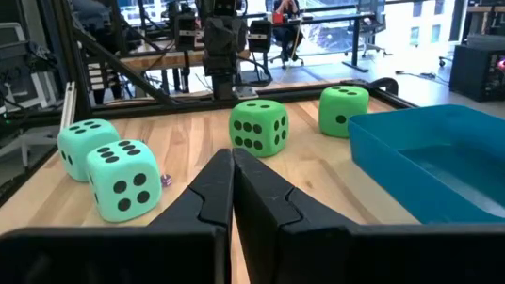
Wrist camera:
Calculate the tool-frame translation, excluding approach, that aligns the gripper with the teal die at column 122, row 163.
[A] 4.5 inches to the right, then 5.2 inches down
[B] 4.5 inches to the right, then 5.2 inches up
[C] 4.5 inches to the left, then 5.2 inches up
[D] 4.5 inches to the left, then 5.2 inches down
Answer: D
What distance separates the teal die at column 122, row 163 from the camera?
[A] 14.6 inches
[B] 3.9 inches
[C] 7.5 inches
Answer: A
